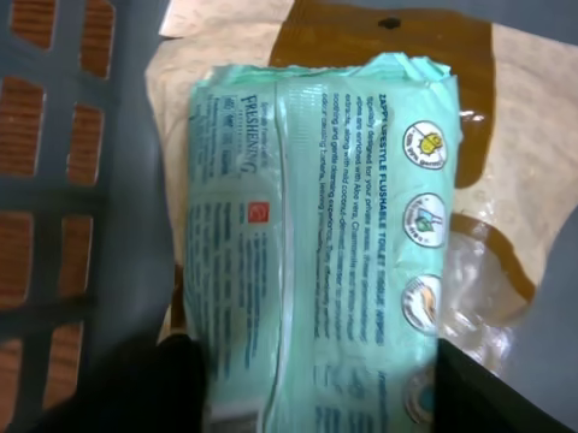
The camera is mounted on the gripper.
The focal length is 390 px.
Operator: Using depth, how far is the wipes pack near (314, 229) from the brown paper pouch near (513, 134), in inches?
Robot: about 3.1 inches
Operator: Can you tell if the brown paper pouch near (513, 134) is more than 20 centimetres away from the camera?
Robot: nope
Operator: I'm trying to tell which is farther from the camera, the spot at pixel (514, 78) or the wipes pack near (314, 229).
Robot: the spot at pixel (514, 78)
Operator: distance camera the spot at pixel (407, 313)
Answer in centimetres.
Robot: about 7.8 centimetres
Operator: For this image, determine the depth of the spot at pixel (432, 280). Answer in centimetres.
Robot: about 7.9 centimetres
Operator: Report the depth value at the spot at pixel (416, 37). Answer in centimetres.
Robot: about 11.6 centimetres
